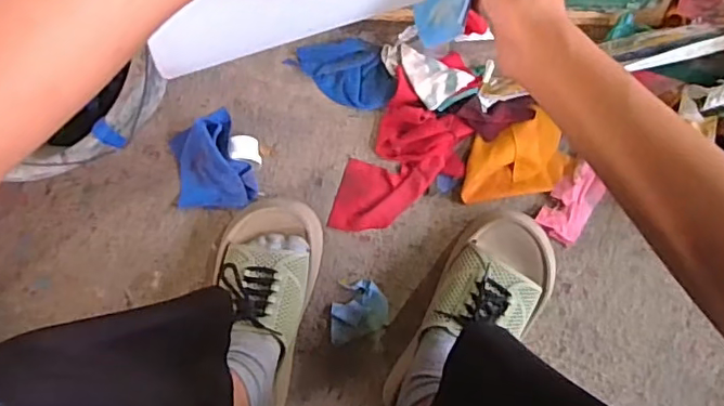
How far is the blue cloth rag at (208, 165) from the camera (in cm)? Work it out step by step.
Edges: (219, 108), (219, 209)
True span ≈ 10.7 cm
Span in pixels = 209 − 108 = 101 px
Focal length ≈ 600 px
Distance = focal length × true span / span in pixels = 600 × 10.7 / 101 = 63.6 cm
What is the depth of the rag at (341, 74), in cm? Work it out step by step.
Edges: (287, 61), (383, 61)
True span ≈ 10.0 cm
Span in pixels = 383 − 287 = 96 px
Distance = focal length × true span / span in pixels = 600 × 10.0 / 96 = 62.5 cm
